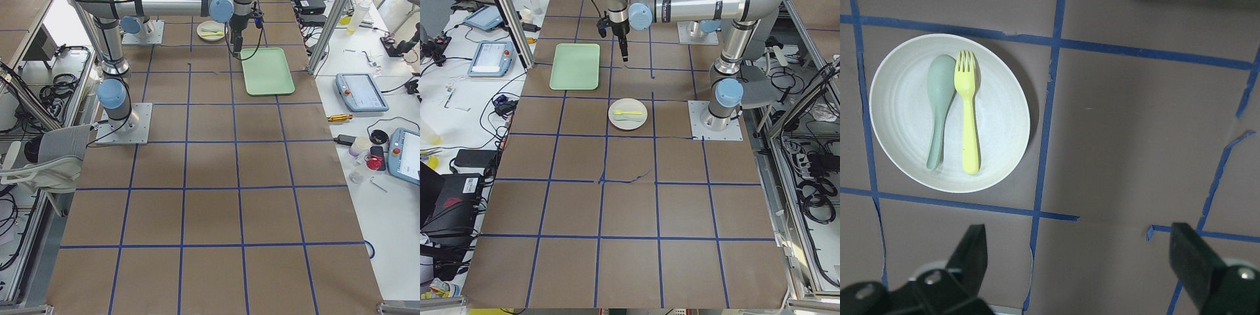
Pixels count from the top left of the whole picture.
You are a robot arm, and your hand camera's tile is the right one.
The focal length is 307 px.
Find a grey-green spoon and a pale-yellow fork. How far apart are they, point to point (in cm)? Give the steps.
Grey-green spoon: pixel (939, 104), depth ≈ 38.1 cm
Pale-yellow fork: pixel (969, 111), depth ≈ 38.8 cm
Difference in the image plane ≈ 3.5 cm
Depth difference = 38.8 - 38.1 = 0.7 cm
Distance = sqrt(difference in the image plane^2 + depth difference^2) = sqrt(3.5^2 + 0.7^2) = 3.6 cm
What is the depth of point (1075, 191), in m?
0.434
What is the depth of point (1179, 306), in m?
0.502
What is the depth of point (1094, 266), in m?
0.480
